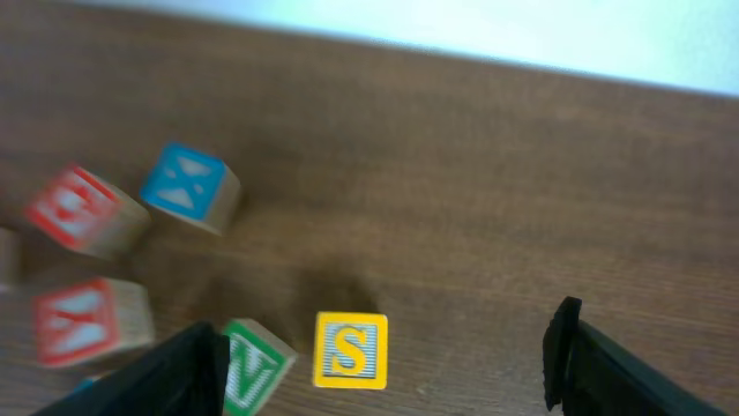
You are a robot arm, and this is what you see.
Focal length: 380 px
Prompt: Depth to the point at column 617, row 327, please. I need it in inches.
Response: 7.9 in.

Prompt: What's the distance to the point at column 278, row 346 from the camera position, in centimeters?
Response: 17.0 cm.

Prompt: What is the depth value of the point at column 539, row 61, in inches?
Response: 9.6 in.

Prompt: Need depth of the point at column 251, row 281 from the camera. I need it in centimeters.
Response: 20.0 cm.

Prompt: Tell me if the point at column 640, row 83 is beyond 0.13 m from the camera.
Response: Yep.

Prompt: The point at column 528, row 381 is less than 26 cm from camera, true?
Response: Yep.

